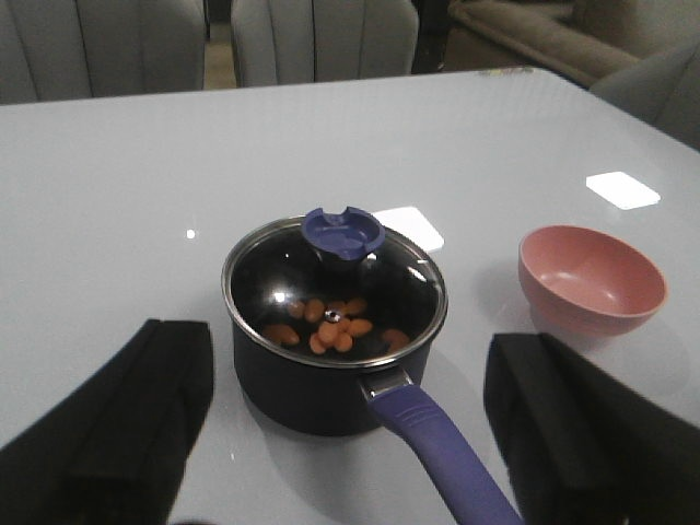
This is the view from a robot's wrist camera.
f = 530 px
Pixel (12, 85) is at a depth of 1045mm.
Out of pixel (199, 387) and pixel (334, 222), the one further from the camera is pixel (334, 222).
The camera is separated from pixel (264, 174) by 693mm.
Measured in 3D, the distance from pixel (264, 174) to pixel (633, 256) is 433mm.
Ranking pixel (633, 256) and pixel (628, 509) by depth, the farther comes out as pixel (633, 256).
